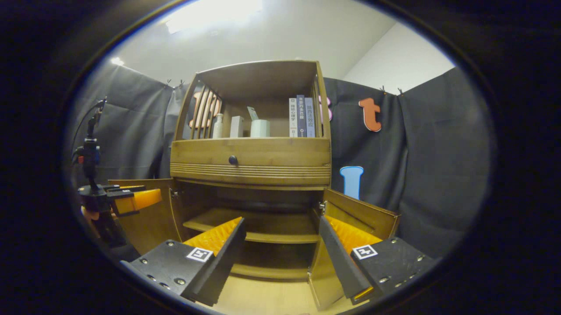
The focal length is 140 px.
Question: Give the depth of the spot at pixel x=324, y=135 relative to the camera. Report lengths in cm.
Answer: ~43.1cm.

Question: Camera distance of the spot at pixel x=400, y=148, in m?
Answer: ~0.694m.

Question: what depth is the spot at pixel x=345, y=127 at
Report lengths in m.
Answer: ~0.778m.

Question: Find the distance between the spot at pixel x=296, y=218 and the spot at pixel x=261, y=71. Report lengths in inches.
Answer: ~31.3in.

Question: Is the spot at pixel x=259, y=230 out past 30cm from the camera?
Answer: Yep.

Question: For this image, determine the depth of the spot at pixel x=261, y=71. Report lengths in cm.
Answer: ~53.2cm.

